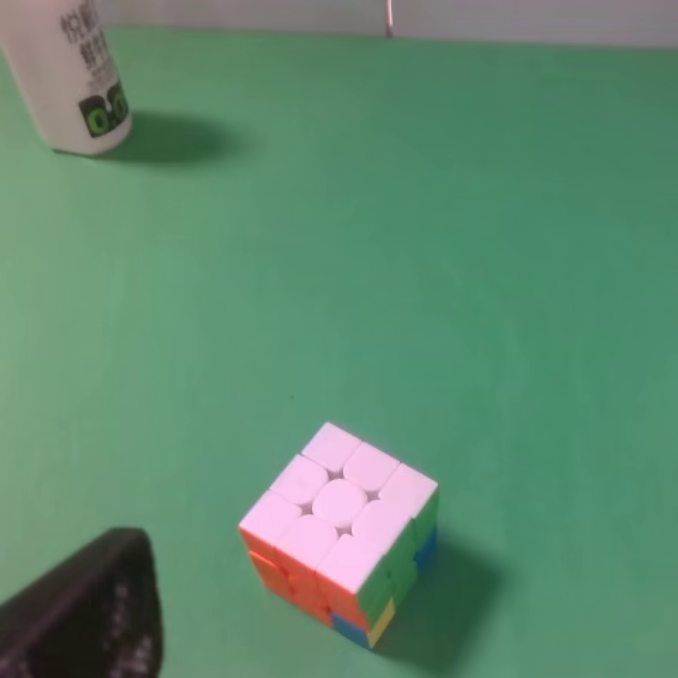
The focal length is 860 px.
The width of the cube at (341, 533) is 3 inches.
